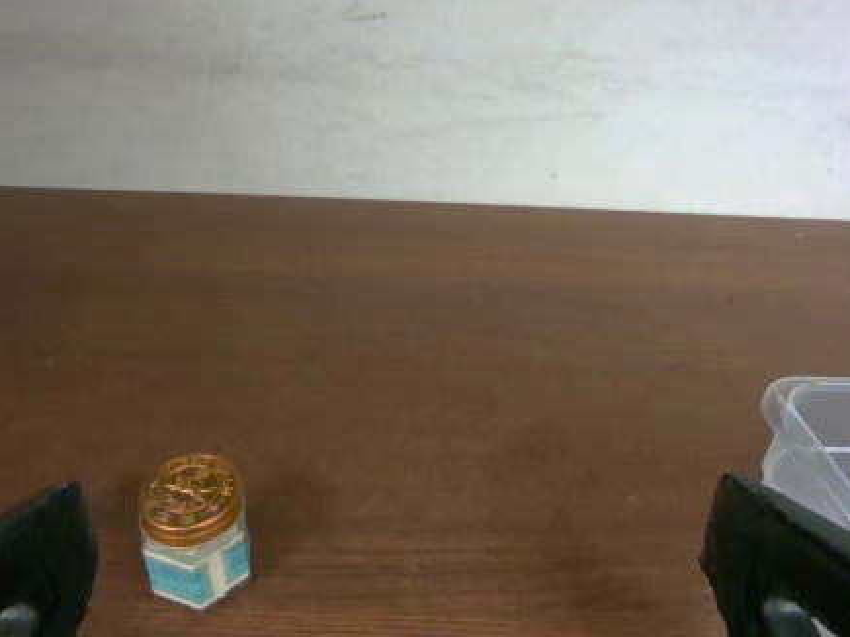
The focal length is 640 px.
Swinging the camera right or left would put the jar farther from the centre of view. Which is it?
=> Right.
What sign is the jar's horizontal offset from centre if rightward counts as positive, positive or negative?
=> Negative.
